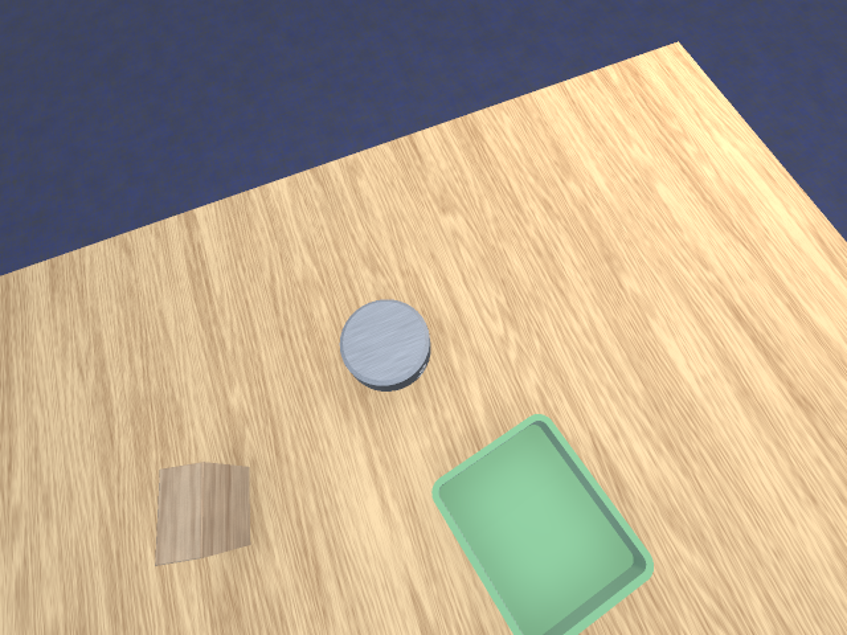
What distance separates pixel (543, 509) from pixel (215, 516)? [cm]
approximately 27 cm
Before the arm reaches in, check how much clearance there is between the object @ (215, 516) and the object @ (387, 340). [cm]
approximately 13 cm
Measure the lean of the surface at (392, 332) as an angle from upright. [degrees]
approximately 90 deg
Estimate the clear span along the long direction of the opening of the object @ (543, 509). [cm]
approximately 14 cm
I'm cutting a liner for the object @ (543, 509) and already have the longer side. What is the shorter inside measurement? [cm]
approximately 11 cm
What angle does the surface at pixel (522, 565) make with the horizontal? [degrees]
approximately 0 deg
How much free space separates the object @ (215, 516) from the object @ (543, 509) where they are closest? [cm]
approximately 17 cm
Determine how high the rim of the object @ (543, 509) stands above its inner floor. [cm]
approximately 3 cm
